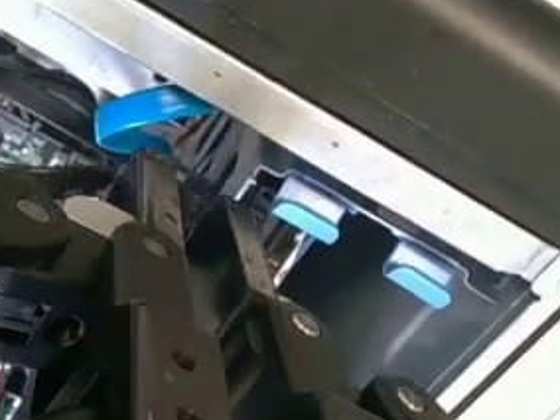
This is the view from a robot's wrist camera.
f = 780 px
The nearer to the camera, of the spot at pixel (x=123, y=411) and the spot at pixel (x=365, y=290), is the spot at pixel (x=123, y=411).
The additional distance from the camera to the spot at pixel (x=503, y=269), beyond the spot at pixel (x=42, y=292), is 7 cm.
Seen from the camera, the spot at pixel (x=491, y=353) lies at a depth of 19 cm.
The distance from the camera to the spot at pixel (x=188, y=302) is 11 cm.
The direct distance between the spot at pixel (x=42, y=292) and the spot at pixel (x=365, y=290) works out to 16 cm.
